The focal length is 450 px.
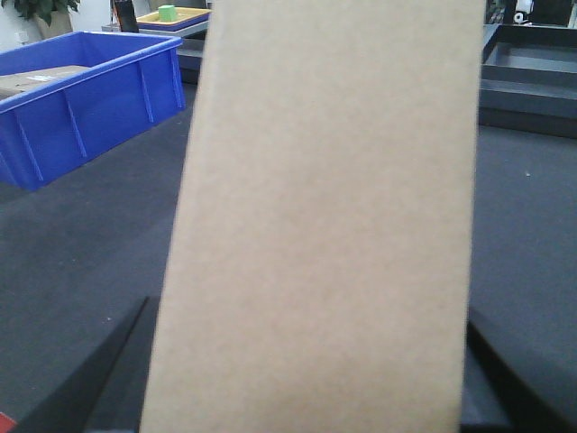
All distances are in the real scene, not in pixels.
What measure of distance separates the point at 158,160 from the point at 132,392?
0.865 m

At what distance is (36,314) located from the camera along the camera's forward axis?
577 millimetres

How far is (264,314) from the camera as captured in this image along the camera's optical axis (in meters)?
0.075

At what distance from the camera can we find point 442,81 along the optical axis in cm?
7.7

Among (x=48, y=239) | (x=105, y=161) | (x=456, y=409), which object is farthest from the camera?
(x=105, y=161)

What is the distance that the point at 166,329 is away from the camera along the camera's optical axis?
0.246 ft

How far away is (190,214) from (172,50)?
3.471 feet

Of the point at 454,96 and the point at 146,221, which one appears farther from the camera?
the point at 146,221

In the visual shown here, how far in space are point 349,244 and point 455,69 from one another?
0.035 meters

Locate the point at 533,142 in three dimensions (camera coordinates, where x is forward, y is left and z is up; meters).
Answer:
(0.864, -0.470, 0.113)

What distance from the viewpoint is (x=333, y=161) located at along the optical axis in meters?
0.076

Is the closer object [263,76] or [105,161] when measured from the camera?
[263,76]

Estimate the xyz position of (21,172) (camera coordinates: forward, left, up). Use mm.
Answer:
(821, 488, 53)

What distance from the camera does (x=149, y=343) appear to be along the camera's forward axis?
3.43 inches

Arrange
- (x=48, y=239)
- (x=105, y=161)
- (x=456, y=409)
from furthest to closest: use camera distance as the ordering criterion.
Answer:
(x=105, y=161) → (x=48, y=239) → (x=456, y=409)

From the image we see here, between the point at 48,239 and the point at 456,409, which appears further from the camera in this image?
the point at 48,239

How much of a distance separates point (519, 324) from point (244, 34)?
54.4cm

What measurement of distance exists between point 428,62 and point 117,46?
1272mm

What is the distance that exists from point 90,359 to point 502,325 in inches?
20.84

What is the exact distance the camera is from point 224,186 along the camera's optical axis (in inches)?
2.99

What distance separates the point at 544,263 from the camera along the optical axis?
0.594 m

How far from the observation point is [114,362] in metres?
0.081

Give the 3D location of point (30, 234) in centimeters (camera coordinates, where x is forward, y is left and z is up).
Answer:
(71.5, 41.0, -5.3)
